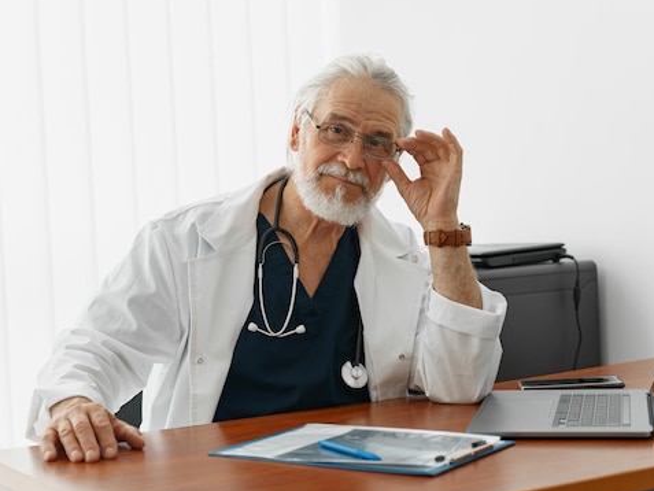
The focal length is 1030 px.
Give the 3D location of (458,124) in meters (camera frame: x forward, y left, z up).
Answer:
(3.13, -0.40, 0.37)

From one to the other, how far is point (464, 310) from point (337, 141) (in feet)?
1.35

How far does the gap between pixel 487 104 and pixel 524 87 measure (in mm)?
161

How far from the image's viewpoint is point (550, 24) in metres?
2.79

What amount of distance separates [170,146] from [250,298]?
1.38 meters

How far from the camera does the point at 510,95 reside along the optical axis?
9.60 ft

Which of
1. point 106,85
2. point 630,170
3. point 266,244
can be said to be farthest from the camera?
point 106,85

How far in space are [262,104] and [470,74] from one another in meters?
0.76

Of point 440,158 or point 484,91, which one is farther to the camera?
point 484,91

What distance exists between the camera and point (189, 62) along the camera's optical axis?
3.27 meters

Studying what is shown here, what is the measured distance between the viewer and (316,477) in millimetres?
1234

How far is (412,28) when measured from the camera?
10.9ft

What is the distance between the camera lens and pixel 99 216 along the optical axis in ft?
10.1

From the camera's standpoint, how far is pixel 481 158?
9.94 ft

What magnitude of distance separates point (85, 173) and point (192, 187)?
377 mm

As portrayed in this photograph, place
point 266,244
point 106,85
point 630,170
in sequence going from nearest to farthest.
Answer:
point 266,244 → point 630,170 → point 106,85

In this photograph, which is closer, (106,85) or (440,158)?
(440,158)

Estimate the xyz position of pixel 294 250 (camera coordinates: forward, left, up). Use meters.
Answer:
(2.01, 0.06, -0.01)

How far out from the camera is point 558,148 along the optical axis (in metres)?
2.77

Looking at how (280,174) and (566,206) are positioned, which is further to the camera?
(566,206)

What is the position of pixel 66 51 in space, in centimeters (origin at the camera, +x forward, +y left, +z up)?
(300, 76, 57)

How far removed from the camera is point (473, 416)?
167 cm

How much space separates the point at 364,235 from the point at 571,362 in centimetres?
83
